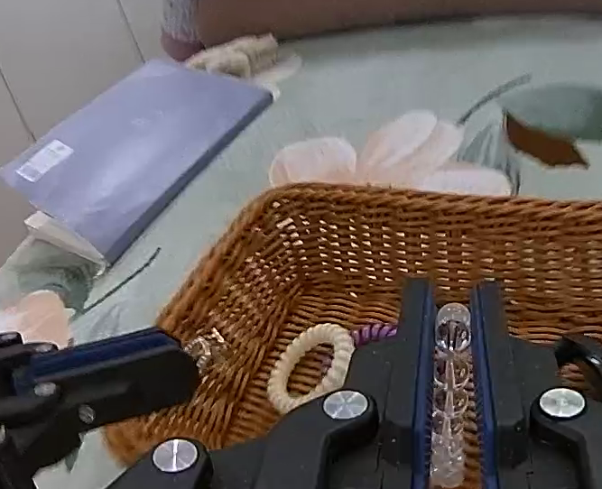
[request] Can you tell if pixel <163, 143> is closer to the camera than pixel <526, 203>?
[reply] Nope.
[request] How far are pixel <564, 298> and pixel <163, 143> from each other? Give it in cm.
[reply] 39.7 cm.
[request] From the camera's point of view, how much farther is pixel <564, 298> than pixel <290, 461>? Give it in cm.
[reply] 18.0 cm.
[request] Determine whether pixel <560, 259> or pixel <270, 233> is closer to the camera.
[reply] Pixel <560, 259>.
